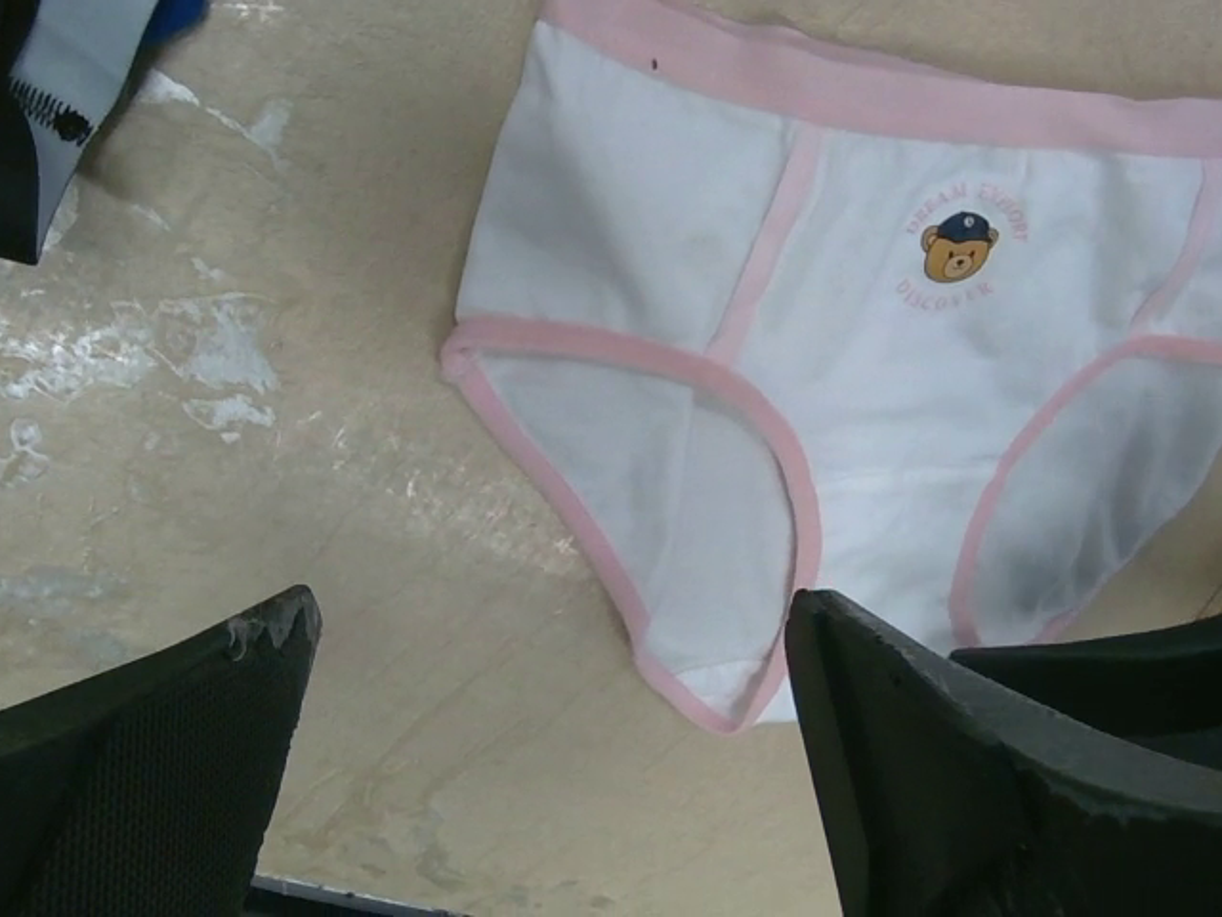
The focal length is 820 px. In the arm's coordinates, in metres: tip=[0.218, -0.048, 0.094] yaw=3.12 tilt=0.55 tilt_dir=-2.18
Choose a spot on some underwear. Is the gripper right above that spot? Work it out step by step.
Underwear: at (888, 304)
Going straight down, the gripper lands at: (479, 445)
Gap right in the image ~ 0.125 m
Gap up in the image ~ 0.032 m
Image right, in the arm's axes = (cos(yaw), sin(yaw)) = (cos(3.12), sin(3.12)) = (-1.000, 0.022)
Image up, in the arm's axes = (-sin(yaw), cos(yaw)) = (-0.022, -1.000)
Move = gap right * image right + gap up * image up = 0.125 * (-1.000, 0.022) + 0.032 * (-0.022, -1.000) = (-0.126, -0.029) m
Goal = tip + move = (0.218, -0.048) + (-0.126, -0.029) = (0.092, -0.077) m
Length of the move = sqrt((-0.126)**2 + (-0.029)**2) = 0.129 m
Lined up (within 0.02 m)? 0.129 >= 0.02, so no
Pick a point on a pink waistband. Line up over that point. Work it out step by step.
Pink waistband: at (764, 67)
Going straight down, the gripper lands at: (479, 445)
Gap right in the image ~ 0.077 m
Gap up in the image ~ 0.095 m
Image right, in the arm's axes = (cos(yaw), sin(yaw)) = (cos(3.12), sin(3.12)) = (-1.000, 0.022)
Image up, in the arm's axes = (-sin(yaw), cos(yaw)) = (-0.022, -1.000)
Move = gap right * image right + gap up * image up = 0.077 * (-1.000, 0.022) + 0.095 * (-0.022, -1.000) = (-0.079, -0.093) m
Goal = tip + move = (0.218, -0.048) + (-0.079, -0.093) = (0.139, -0.141) m
Length of the move = sqrt((-0.079)**2 + (-0.093)**2) = 0.122 m
Lined up before the move (within 0.02 m)? 0.122 >= 0.02, so no
